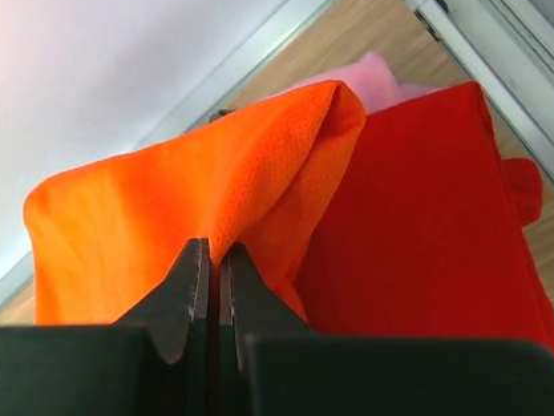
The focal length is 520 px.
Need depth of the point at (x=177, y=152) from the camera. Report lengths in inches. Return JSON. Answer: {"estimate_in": 8.1}
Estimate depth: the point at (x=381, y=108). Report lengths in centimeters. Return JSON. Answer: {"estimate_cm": 24.5}
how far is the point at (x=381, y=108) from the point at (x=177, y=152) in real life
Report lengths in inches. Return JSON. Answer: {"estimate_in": 3.9}
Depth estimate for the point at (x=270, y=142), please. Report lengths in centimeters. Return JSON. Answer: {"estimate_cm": 15.0}
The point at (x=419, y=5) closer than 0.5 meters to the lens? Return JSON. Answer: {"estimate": true}
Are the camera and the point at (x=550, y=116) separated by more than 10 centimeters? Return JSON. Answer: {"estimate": true}
